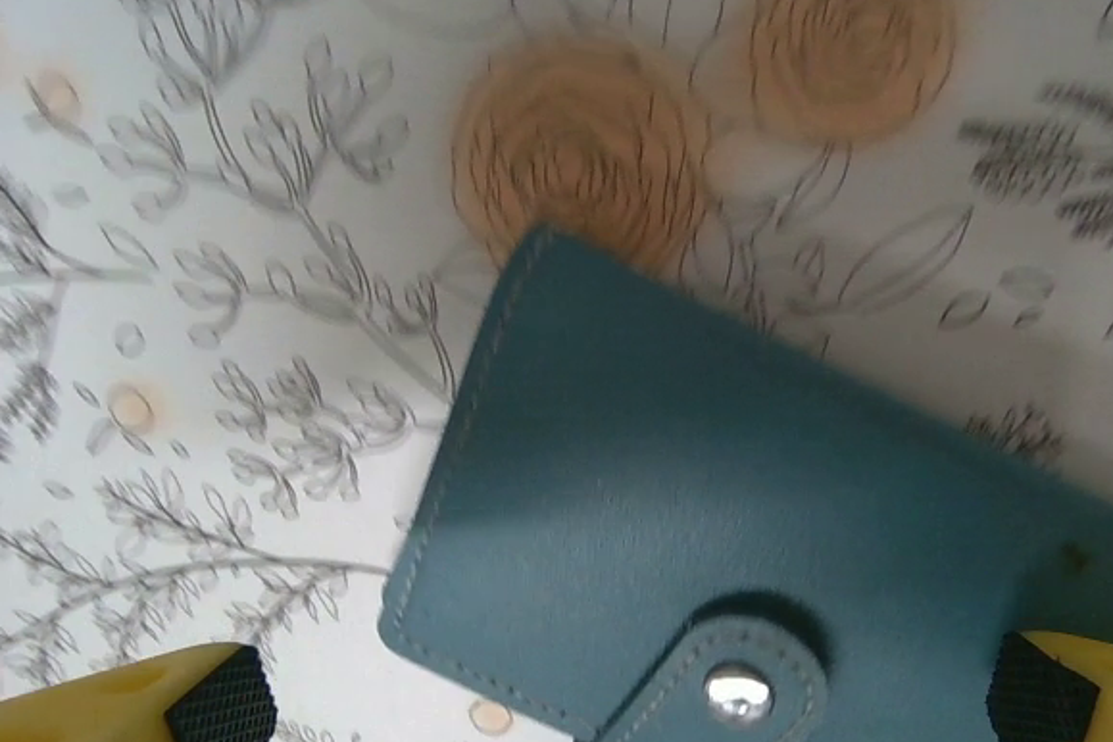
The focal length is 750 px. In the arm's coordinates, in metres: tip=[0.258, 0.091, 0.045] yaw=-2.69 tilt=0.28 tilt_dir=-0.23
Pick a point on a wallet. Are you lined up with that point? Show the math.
Wallet: pixel (769, 541)
Going straight down, the gripper lands at: (657, 589)
Error right in the picture ≈ 0.016 m
Error up in the picture ≈ 0.009 m
Picture right, in the arm's axes = (cos(yaw), sin(yaw)) = (cos(-2.69), sin(-2.69)) = (-0.900, -0.436)
Picture up, in the arm's axes = (-sin(yaw), cos(yaw)) = (0.436, -0.900)
Move = error right * picture right + error up * picture up = 0.016 * (-0.900, -0.436) + 0.009 * (0.436, -0.900) = (-0.010, -0.015) m
New position = tip + move = (0.258, 0.091) + (-0.010, -0.015) = (0.248, 0.076) m
Distance to move = sqrt((-0.010)^2 + (-0.015)^2) = 0.018 m
Lined up (within 0.02 m)? 0.018 < 0.02, so yes
